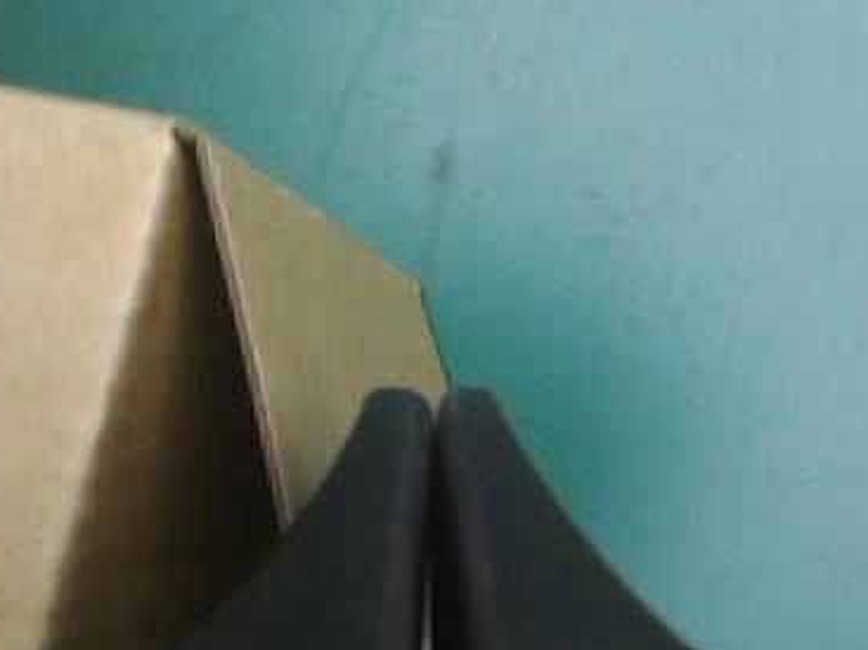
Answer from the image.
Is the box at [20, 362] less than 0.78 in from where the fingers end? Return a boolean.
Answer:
false
